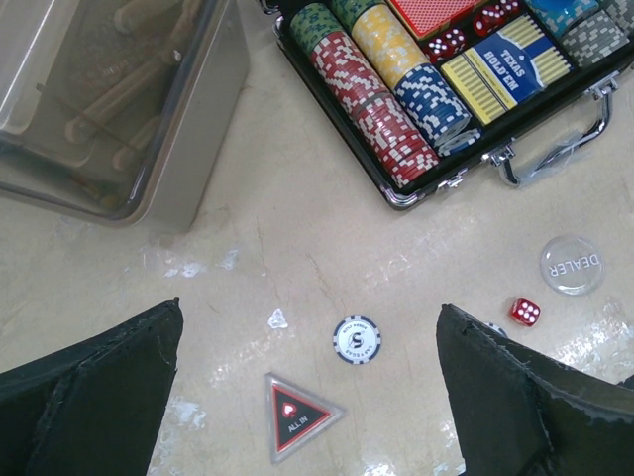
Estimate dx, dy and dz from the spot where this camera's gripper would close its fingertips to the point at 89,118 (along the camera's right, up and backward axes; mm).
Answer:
(-122, 91, -89)

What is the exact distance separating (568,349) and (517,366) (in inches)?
12.13

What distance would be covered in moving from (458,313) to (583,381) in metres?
0.050

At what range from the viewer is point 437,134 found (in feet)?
1.113

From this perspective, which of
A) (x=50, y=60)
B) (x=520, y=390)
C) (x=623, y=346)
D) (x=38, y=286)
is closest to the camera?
(x=520, y=390)

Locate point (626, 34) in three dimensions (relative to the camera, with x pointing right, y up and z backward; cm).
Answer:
(25.8, 17.0, -34.3)

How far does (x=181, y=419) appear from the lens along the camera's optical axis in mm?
363

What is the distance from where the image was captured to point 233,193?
39.3cm

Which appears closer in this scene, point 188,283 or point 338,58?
point 338,58

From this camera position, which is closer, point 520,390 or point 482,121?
point 520,390

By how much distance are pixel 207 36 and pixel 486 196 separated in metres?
0.257

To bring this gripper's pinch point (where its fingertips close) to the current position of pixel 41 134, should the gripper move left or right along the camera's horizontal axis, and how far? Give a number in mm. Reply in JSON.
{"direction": "left", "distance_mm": 133}

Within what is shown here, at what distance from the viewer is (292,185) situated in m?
0.388

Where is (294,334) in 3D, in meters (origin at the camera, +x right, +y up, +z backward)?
(-0.019, -0.083, -0.365)

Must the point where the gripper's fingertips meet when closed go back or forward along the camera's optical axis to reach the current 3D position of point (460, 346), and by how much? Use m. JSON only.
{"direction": "back", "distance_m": 0.030}

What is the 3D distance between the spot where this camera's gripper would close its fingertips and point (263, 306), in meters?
0.231

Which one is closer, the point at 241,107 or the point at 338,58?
the point at 338,58

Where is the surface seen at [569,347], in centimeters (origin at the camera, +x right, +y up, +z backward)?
(20.7, -9.0, -33.9)

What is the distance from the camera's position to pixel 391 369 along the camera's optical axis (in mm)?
352

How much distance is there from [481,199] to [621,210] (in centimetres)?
11.8

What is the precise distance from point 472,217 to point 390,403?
0.172 meters

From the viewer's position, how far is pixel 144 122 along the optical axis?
10.83 inches

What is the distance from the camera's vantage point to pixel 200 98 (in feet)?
1.023

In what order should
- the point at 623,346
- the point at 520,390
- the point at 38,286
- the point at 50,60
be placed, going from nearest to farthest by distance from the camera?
the point at 520,390
the point at 50,60
the point at 623,346
the point at 38,286

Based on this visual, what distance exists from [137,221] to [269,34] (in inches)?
9.49

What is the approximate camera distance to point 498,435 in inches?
3.63

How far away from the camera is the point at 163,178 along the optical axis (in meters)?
0.293
